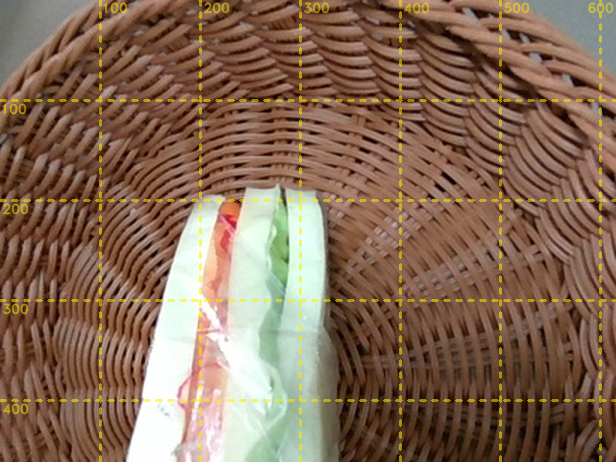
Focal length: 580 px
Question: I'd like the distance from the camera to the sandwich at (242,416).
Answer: 150 millimeters

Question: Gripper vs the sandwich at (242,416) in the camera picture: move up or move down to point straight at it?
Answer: up

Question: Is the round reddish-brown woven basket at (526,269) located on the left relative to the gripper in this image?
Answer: no

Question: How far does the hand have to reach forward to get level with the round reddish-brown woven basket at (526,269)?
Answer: 45 millimeters

